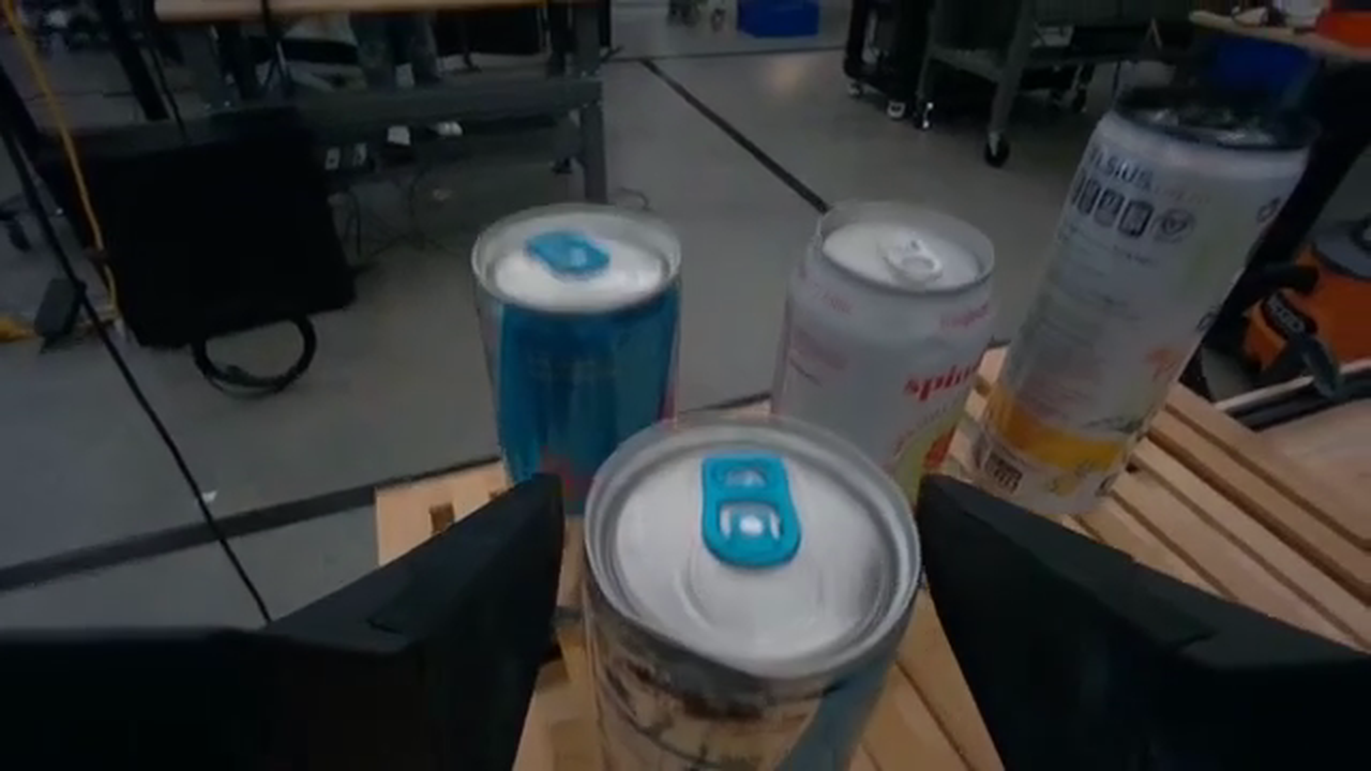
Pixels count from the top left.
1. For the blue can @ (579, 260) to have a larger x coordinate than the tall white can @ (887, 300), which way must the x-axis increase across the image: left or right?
Left.
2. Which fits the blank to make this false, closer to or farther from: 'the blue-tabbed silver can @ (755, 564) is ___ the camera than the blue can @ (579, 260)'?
Farther from.
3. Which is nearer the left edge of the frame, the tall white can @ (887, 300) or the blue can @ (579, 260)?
The blue can.
